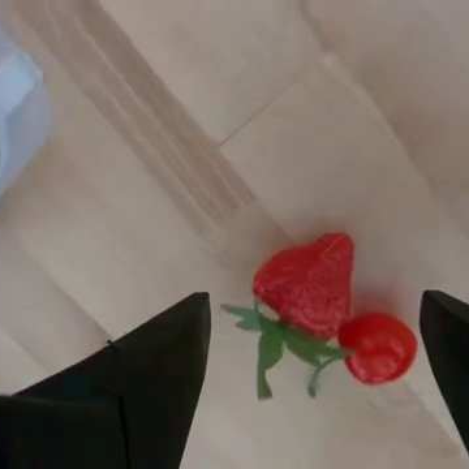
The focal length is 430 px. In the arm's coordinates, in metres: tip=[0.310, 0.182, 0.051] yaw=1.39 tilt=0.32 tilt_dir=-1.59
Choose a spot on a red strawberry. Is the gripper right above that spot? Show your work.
Red strawberry: at (306, 283)
Going straight down, the gripper lands at: (336, 264)
Offset right in the image ≈ -0.008 m
Offset up in the image ≈ -0.003 m
Image right, in the arm's axes = (cos(yaw), sin(yaw)) = (cos(1.39), sin(1.39)) = (0.180, 0.984)
Image up, in the arm's axes = (-sin(yaw), cos(yaw)) = (-0.984, 0.180)
Move = offset right * image right + offset up * image up = -0.008 * (0.180, 0.984) + (-0.003) * (-0.984, 0.180) = (0.002, -0.008) m
New position = tip + move = (0.310, 0.182) + (0.002, -0.008) = (0.312, 0.174) m
Length of the move = sqrt(0.002^2 + (-0.008)^2) = 0.008 m
Lined up (within 0.02 m)? 0.008 < 0.02, so yes
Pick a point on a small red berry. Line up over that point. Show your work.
Small red berry: at (378, 345)
Going straight down, the gripper lands at: (336, 264)
Offset right in the image ≈ 0.016 m
Offset up in the image ≈ -0.030 m
Image right, in the arm's axes = (cos(yaw), sin(yaw)) = (cos(1.39), sin(1.39)) = (0.180, 0.984)
Image up, in the arm's axes = (-sin(yaw), cos(yaw)) = (-0.984, 0.180)
Move = offset right * image right + offset up * image up = 0.016 * (0.180, 0.984) + (-0.030) * (-0.984, 0.180) = (0.032, 0.010) m
New position = tip + move = (0.310, 0.182) + (0.032, 0.010) = (0.342, 0.192) m
Length of the move = sqrt(0.032^2 + 0.010^2) = 0.034 m
Lined up already (within 0.02 m)? 0.034 >= 0.02, so no
